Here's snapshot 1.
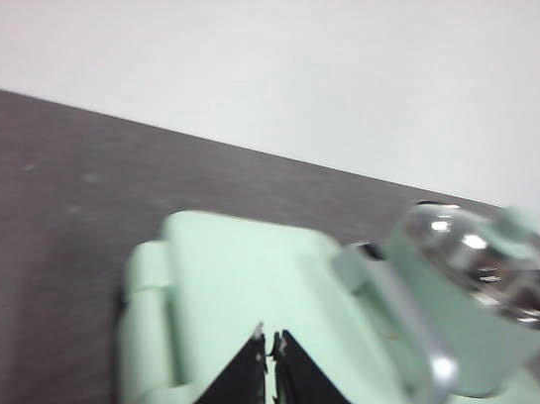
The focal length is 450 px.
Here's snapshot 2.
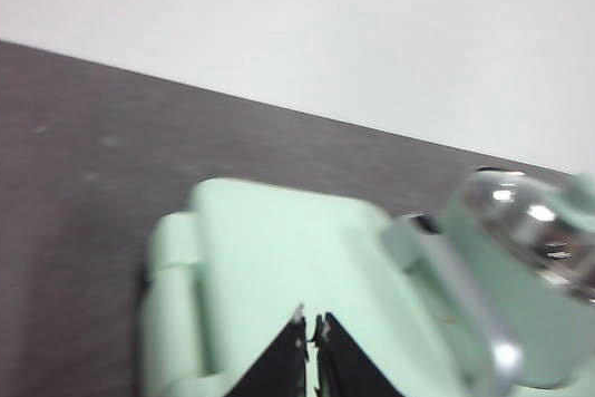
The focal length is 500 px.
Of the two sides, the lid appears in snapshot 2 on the right.
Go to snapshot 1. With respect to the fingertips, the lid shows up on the right side of the frame.
